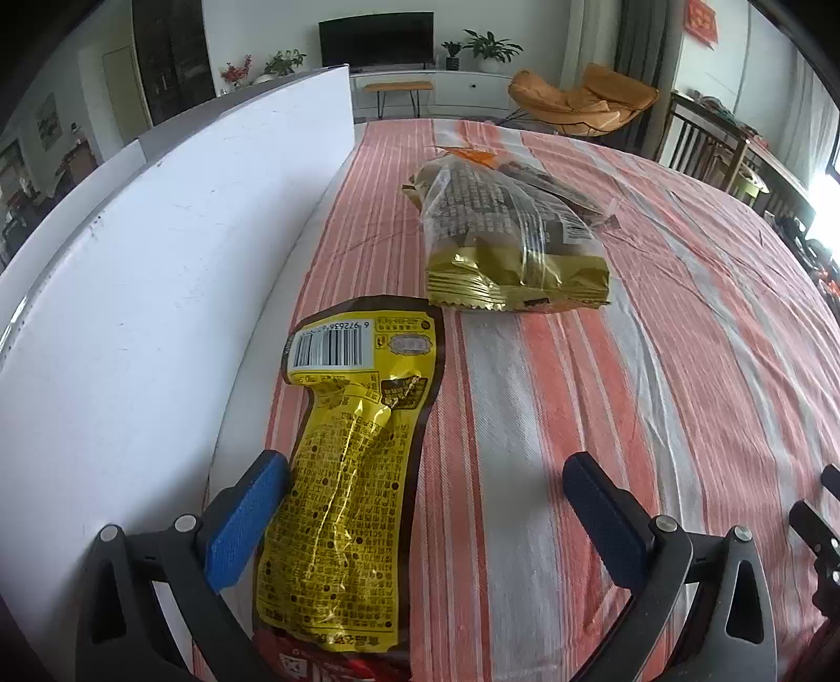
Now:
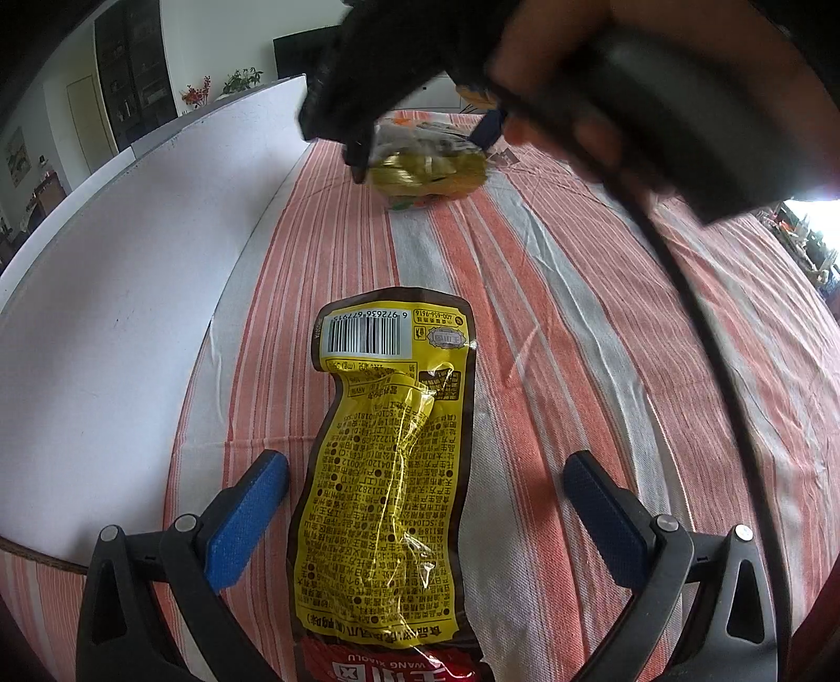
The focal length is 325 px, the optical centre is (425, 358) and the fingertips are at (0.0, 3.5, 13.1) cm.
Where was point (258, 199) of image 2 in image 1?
[290, 217]
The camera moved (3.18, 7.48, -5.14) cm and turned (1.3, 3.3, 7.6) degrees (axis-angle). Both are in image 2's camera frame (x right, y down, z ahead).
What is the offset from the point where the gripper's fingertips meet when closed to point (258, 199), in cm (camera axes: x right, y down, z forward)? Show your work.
Match in image 1: (290, 217)
Lens distortion: too large to triangulate
Estimated depth ≈ 20.8 cm
Right of the camera ≈ -13.2 cm
Down from the camera ≈ -12.5 cm
Offset = (right, down, depth) - fingertips = (-13.2, -12.5, 20.8) - (0.0, 3.5, 13.1) = (-13.2, -16.0, 7.7) cm
Would the fingertips close on that exact spot? no
